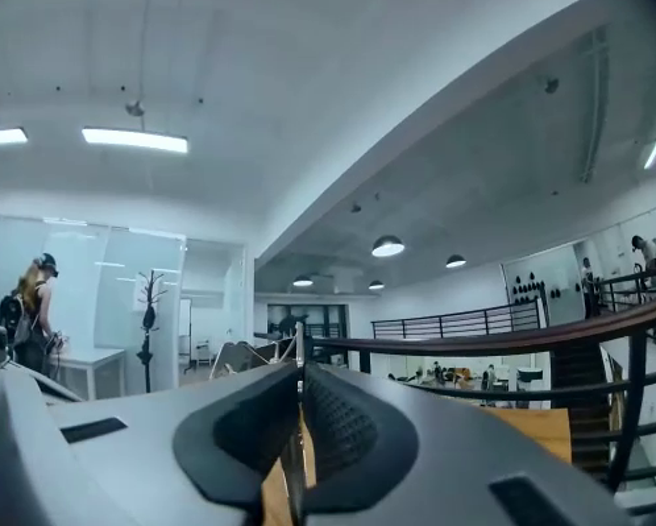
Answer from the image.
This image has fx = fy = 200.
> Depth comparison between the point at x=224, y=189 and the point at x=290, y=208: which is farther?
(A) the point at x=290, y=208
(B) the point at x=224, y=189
B
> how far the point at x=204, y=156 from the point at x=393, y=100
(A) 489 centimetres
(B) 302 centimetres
B
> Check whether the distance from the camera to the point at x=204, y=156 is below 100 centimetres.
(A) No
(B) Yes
A
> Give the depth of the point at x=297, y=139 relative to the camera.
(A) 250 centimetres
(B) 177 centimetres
A
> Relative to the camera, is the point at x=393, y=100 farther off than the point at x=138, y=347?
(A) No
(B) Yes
A
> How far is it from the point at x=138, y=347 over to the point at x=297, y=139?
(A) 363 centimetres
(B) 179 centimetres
A
